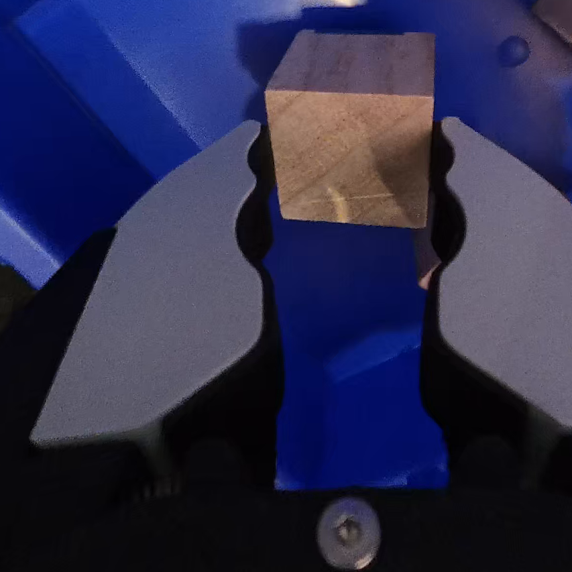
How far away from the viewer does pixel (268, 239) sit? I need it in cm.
11.3

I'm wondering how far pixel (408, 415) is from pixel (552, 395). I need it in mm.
150

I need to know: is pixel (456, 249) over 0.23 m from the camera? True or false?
False

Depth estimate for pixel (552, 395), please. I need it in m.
0.068

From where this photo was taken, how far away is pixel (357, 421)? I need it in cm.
22.9

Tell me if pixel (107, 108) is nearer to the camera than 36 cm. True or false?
True

